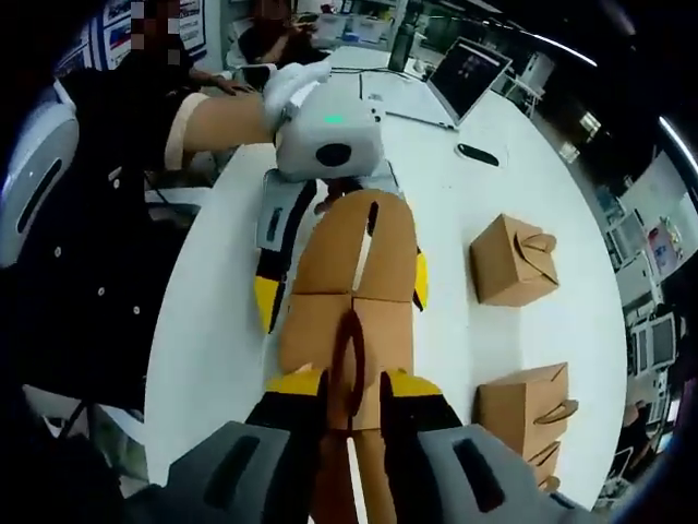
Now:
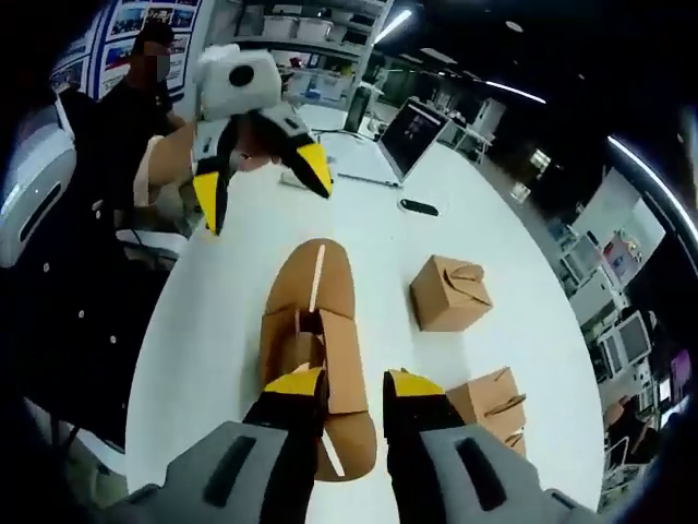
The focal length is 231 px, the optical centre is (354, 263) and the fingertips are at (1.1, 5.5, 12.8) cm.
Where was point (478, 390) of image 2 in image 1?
[533, 392]
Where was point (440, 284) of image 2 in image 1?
[509, 252]
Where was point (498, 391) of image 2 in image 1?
[553, 393]
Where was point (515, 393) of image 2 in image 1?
[566, 396]
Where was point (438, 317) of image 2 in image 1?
[503, 290]
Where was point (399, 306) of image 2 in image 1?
[458, 268]
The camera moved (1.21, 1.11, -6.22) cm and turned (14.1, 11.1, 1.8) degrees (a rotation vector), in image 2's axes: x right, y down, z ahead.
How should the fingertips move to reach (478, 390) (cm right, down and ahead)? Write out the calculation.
In image 1: (533, 392)
Lens distortion: too large to triangulate
Estimated depth ≈ 21.1 cm
Right of the camera ≈ 14.6 cm
Down from the camera ≈ 14.9 cm
Offset = (right, down, depth) - fingertips = (14.6, 14.9, 21.1) - (1.1, 5.5, 12.8) = (13.5, 9.4, 8.3) cm
If I closed now, would that point be between the fingertips? no
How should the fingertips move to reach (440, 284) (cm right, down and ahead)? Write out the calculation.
In image 1: (509, 252)
Lens distortion: too large to triangulate
Estimated depth ≈ 31.9 cm
Right of the camera ≈ 12.6 cm
Down from the camera ≈ 3.1 cm
Offset = (right, down, depth) - fingertips = (12.6, 3.1, 31.9) - (1.1, 5.5, 12.8) = (11.5, -2.4, 19.1) cm
If I closed now, would that point be between the fingertips? no
